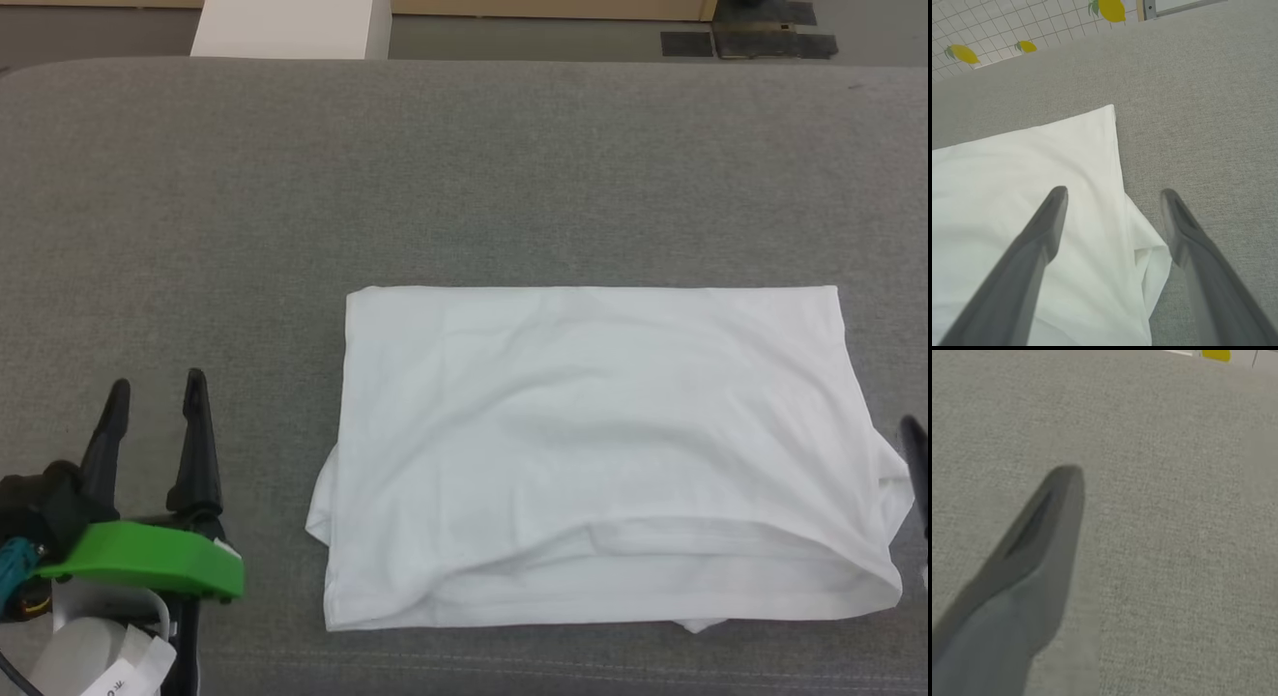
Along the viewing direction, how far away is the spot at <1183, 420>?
Approximately 37.0 centimeters

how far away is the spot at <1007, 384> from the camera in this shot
Approximately 38.3 centimeters

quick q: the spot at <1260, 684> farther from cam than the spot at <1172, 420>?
No

